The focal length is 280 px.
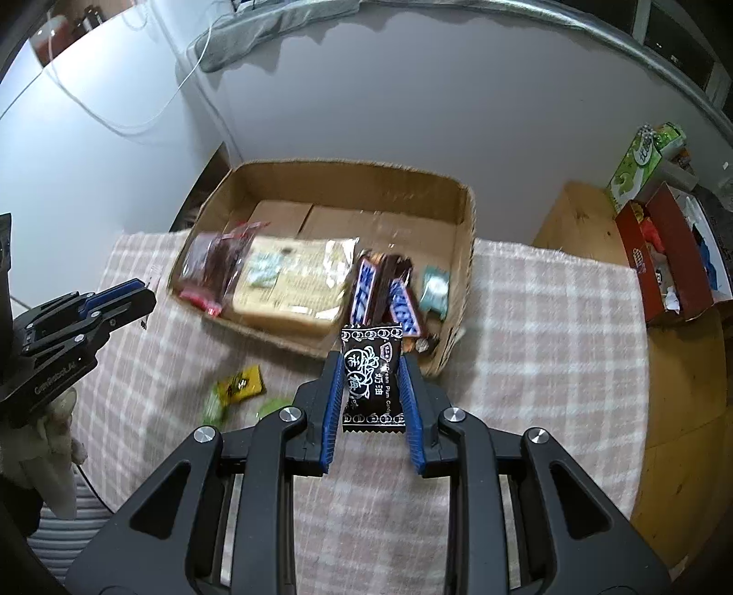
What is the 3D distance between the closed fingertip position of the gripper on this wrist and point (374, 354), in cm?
1.1

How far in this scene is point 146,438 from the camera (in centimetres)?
21.7

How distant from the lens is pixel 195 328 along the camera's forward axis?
0.269 meters

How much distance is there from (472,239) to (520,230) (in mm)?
797

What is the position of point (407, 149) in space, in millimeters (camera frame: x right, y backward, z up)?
(100, -641, 349)

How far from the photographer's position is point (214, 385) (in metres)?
0.240

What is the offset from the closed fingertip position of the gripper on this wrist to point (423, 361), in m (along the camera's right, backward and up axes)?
(0.044, -0.087, -0.021)

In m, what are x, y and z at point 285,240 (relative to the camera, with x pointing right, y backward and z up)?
(-0.076, -0.251, 0.045)

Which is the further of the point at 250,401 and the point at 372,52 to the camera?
the point at 372,52

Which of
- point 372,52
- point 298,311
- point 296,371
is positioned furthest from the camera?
point 372,52

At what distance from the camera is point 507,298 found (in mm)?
238

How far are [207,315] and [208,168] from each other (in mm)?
733

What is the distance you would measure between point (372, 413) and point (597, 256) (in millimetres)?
662

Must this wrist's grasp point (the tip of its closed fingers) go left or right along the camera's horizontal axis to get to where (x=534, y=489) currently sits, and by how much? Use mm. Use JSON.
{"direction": "right", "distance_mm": 41}

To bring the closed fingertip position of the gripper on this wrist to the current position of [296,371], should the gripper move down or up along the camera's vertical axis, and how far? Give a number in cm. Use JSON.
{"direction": "down", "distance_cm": 3.7}

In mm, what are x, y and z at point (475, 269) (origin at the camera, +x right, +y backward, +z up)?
(102, -254, 18)

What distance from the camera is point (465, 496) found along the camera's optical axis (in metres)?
0.048

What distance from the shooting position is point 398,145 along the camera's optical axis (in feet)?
2.087

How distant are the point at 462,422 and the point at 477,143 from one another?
0.680 meters

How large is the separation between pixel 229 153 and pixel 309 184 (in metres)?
0.620

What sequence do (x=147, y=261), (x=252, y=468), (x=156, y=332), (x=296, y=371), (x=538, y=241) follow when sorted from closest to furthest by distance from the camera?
(x=252, y=468), (x=296, y=371), (x=156, y=332), (x=147, y=261), (x=538, y=241)

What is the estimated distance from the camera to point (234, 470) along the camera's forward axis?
6.3 centimetres

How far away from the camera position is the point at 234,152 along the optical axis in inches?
27.59

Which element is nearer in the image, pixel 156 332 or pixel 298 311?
pixel 298 311

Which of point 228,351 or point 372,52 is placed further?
point 372,52

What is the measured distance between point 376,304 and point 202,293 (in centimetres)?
15.8

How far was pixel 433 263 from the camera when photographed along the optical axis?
0.255 metres
